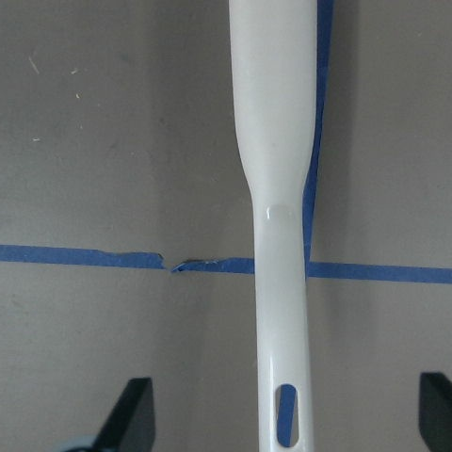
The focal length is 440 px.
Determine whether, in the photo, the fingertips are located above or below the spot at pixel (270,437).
above
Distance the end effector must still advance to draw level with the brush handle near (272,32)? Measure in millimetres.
46 millimetres
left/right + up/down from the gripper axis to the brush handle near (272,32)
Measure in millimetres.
left by 3 millimetres / up by 139 millimetres
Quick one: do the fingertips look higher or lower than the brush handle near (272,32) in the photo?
lower
